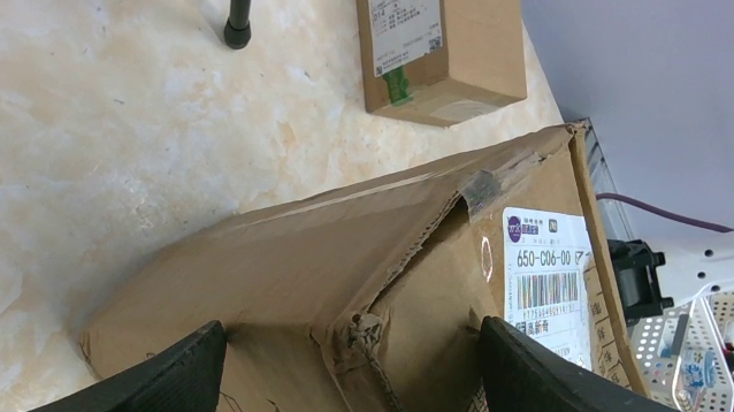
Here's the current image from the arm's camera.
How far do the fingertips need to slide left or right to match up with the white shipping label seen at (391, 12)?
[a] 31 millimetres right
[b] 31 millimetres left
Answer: a
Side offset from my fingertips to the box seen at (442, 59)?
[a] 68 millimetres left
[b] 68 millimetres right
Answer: b
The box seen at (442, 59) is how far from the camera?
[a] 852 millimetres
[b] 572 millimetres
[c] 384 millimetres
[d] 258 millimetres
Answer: c
